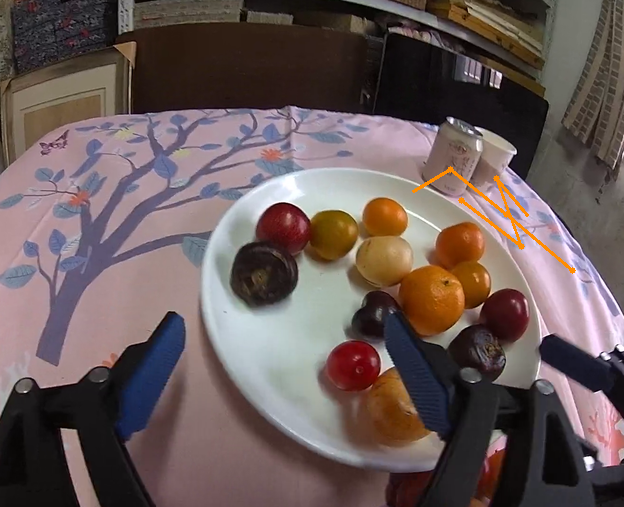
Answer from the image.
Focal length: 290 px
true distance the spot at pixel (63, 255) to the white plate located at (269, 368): 20 centimeters
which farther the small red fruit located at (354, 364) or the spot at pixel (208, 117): the spot at pixel (208, 117)
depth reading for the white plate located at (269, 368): 15 centimeters
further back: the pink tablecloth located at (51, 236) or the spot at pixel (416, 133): the spot at pixel (416, 133)
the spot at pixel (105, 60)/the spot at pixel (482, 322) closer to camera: the spot at pixel (482, 322)
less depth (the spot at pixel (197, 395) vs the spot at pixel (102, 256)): the spot at pixel (197, 395)
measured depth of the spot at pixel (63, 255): 18 centimeters
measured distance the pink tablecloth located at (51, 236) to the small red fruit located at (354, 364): 27 centimeters
